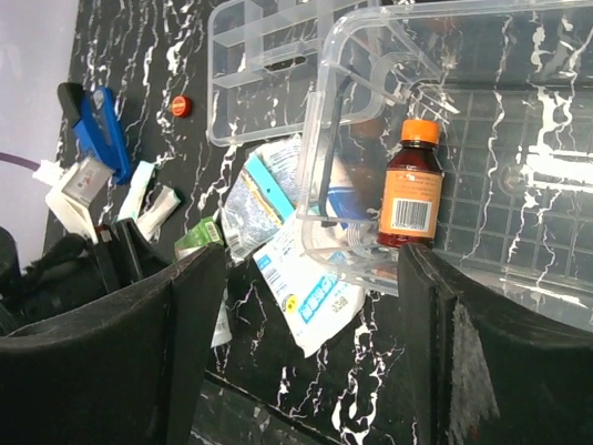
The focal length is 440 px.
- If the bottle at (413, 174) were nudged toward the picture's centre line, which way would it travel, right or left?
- Left
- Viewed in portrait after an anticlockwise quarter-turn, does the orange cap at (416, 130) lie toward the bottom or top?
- Top
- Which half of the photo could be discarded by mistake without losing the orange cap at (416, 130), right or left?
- Left
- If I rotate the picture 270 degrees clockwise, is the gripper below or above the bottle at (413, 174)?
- Below
